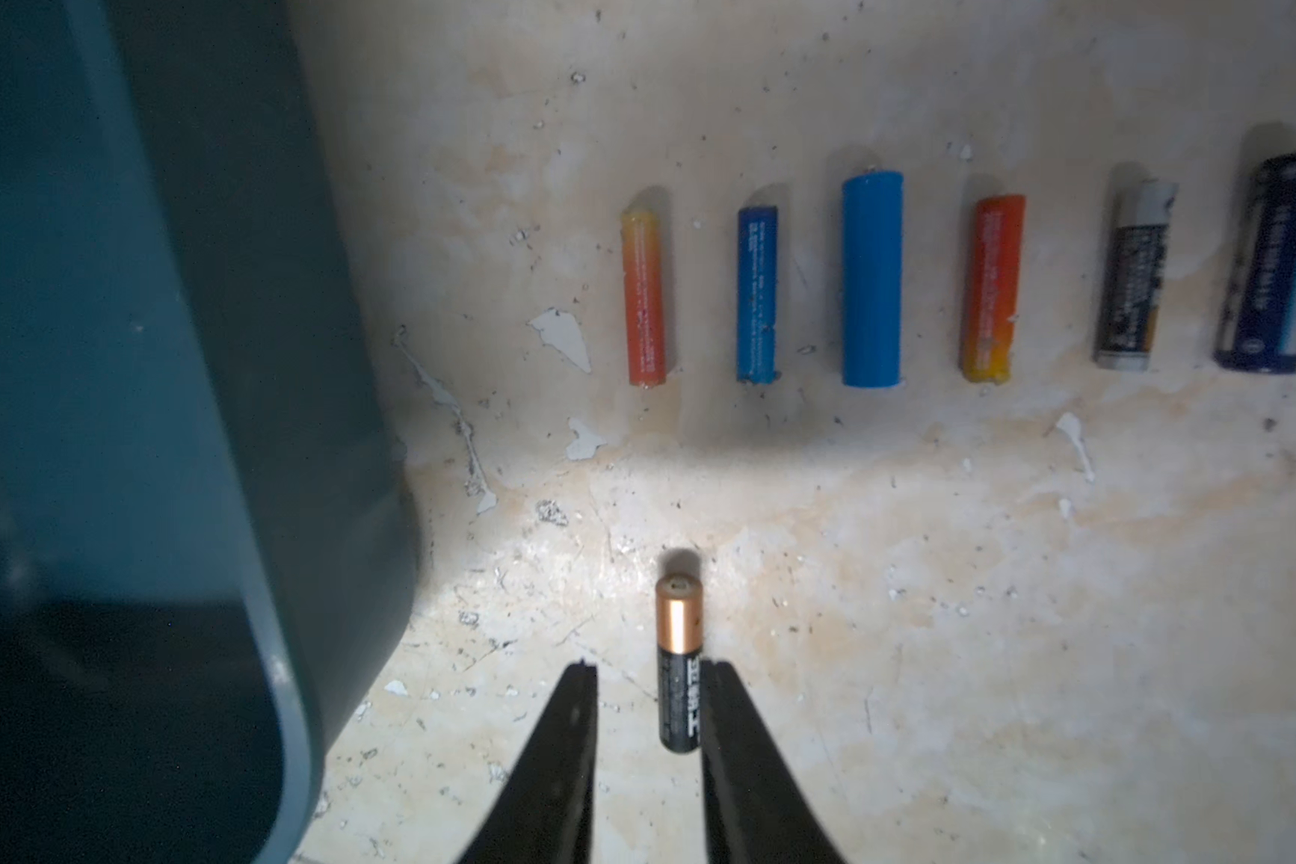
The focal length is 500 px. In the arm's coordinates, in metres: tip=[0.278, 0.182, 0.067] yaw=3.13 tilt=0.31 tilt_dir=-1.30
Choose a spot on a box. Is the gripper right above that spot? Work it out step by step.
Box: at (88, 355)
Spot straight below the gripper: (644, 553)
Error right in the picture ≈ -0.167 m
Error up in the picture ≈ 0.054 m
Picture right, in the arm's axes = (cos(yaw), sin(yaw)) = (cos(3.13), sin(3.13)) = (-1.000, 0.012)
Picture up, in the arm's axes = (-sin(yaw), cos(yaw)) = (-0.012, -1.000)
Move = error right × picture right + error up × picture up = -0.167 × (-1.000, 0.012) + 0.054 × (-0.012, -1.000) = (0.166, -0.056) m
Goal = tip + move = (0.278, 0.182) + (0.166, -0.056) = (0.444, 0.126) m
Length of the move = √(0.166² + (-0.056)²) = 0.175 m
Lined up (within 0.02 m)? 0.175 ≥ 0.02, so no
